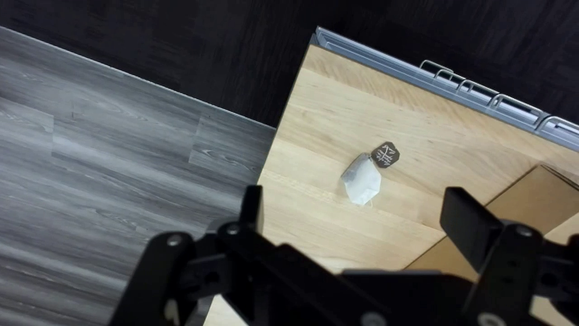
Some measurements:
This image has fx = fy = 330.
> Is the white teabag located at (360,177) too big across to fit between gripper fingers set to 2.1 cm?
yes
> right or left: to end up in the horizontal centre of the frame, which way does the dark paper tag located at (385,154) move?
left
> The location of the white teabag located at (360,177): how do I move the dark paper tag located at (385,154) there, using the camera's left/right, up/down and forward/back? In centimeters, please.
left 3 cm; down 3 cm; back 2 cm
